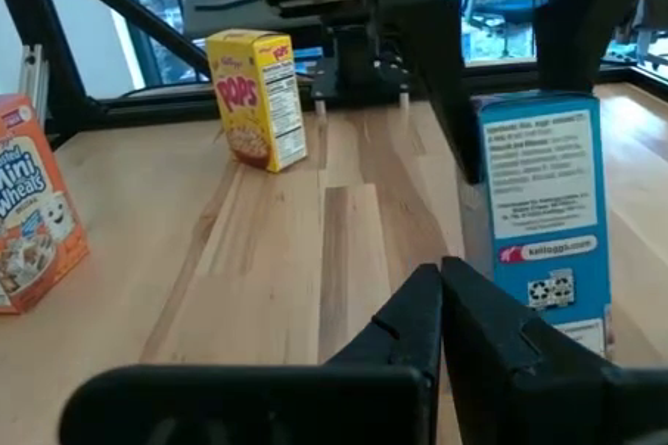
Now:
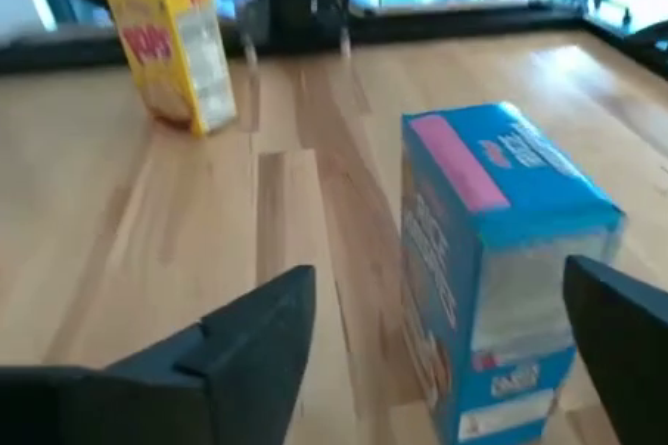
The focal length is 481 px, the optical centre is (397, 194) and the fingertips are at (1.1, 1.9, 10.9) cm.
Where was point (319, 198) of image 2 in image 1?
[378, 223]
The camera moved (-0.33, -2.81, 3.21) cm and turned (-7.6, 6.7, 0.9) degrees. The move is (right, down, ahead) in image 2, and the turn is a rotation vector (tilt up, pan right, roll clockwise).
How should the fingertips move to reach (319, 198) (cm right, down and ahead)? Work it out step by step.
Same point in image 1: (378, 223)
Lens distortion: small
Without the rotation = (378, 223) rotated by (7.6, -6.7, -0.9) degrees = (321, 160)
Shift in y = 160 - 198 = -38 px
Pixels from centre = 160 - 194 = -34 px
Depth = (focal length × move down - pixels from centre × move ahead) / shift = (481 × (-2.81) - (-34) × 3.21) / (-38) = (-1351.61 - (-109.14)) / (-38) = -1242.47 / (-38) = 32.7 cm
Right of the camera = (x - centre x) × depth / focal length = (319 - 397) × 32.7 / 481 = -5.3 cm
Down from the camera = (y - centre y) × depth / focal length = (198 - 194) × 32.7 / 481 = 0.3 cm
From the fingertips = (right, down, depth) - fingertips = (-5.3, 0.3, 32.7) - (1.1, 1.9, 10.9) = (-6.4, -1.6, 21.8) cm
Between the fingers? no
